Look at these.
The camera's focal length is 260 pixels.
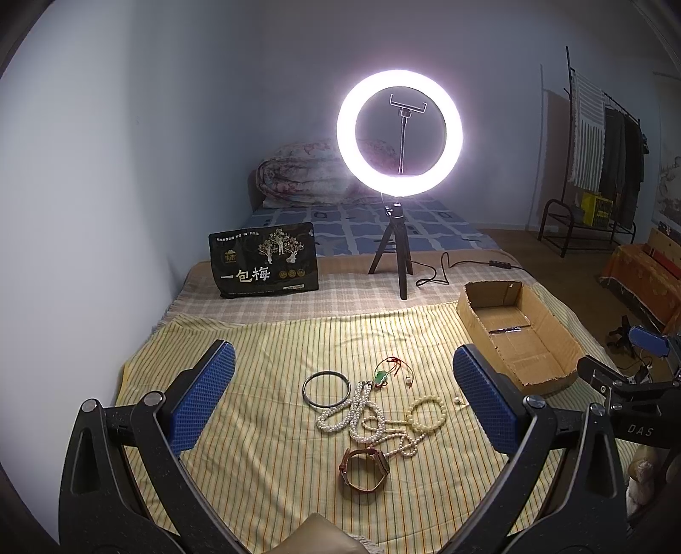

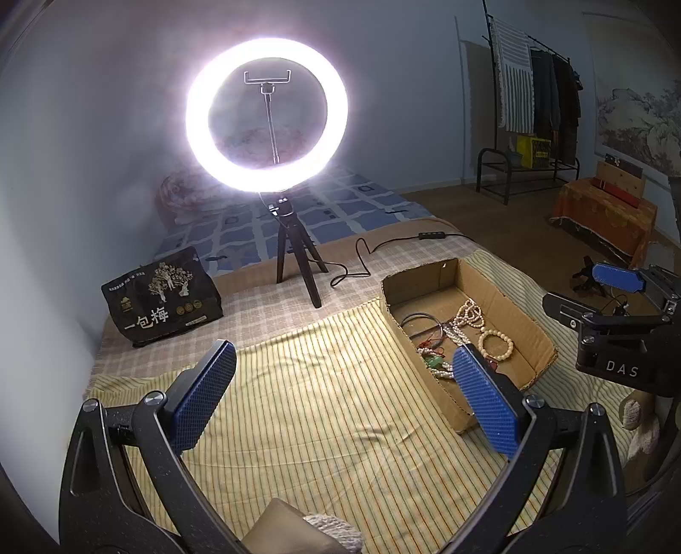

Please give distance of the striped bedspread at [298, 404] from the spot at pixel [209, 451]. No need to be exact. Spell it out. fourteen centimetres
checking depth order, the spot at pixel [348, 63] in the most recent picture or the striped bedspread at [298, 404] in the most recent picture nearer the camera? the striped bedspread at [298, 404] in the most recent picture
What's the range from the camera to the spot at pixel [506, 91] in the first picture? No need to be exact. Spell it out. one hundred thirty-six centimetres
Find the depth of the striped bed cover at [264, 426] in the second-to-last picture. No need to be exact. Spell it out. thirty centimetres
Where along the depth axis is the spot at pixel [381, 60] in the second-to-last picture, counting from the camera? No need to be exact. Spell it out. one hundred twenty-seven centimetres
